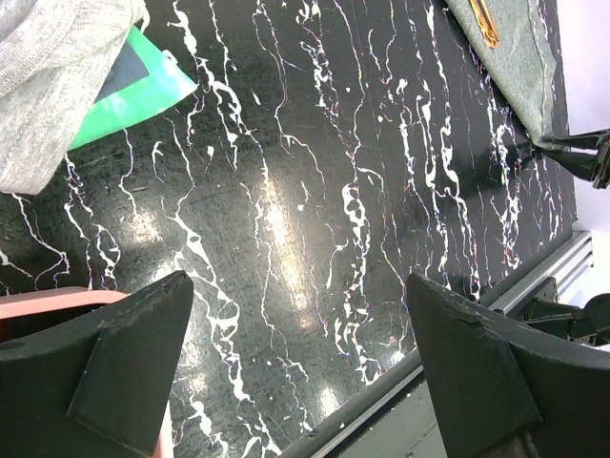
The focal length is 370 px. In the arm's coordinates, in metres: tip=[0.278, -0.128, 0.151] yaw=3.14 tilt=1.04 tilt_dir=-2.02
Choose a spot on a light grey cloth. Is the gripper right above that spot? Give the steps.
Light grey cloth: pixel (60, 45)
Spot straight below the gripper: (184, 261)
Error right in the image: about -0.080 m
Error up in the image: about 0.105 m
Image right, in the arm's axes = (cos(yaw), sin(yaw)) = (cos(3.14), sin(3.14)) = (-1.000, 0.002)
Image up, in the arm's axes = (-sin(yaw), cos(yaw)) = (-0.002, -1.000)
Move = error right * image right + error up * image up = -0.080 * (-1.000, 0.002) + 0.105 * (-0.002, -1.000) = (0.080, -0.105) m
Goal = tip + move = (0.278, -0.128) + (0.080, -0.105) = (0.358, -0.233) m
Length of the move = sqrt(0.080^2 + (-0.105)^2) = 0.132 m
Lined up (within 0.02 m)? 0.132 >= 0.02, so no
